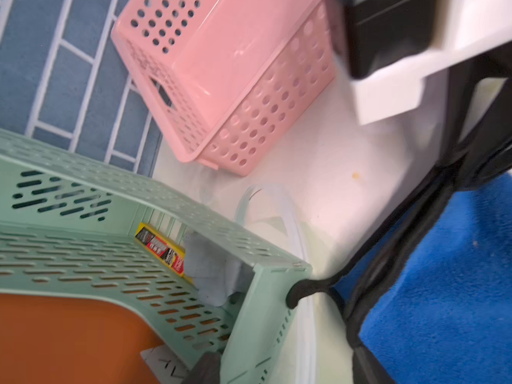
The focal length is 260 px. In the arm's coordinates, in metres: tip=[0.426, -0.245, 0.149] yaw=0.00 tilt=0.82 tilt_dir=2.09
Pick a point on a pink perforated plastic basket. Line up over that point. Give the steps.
Pink perforated plastic basket: pixel (221, 37)
Where the gripper would land: (359, 304)
Error right in the image ~ -0.161 m
Error up in the image ~ 0.301 m
Image right, in the arm's axes = (cos(yaw), sin(yaw)) = (cos(0.00), sin(0.00)) = (1.000, 0.000)
Image up, in the arm's axes = (-sin(yaw), cos(yaw)) = (0.000, 1.000)
Move = error right * image right + error up * image up = -0.161 * (1.000, 0.000) + 0.301 * (0.000, 1.000) = (-0.161, 0.301) m
Target = tip + move = (0.426, -0.245) + (-0.161, 0.301) = (0.265, 0.056) m
Distance to move = sqrt((-0.161)**2 + 0.301**2) = 0.341 m
Lined up before the move (within 0.02 m)? 0.341 >= 0.02, so no
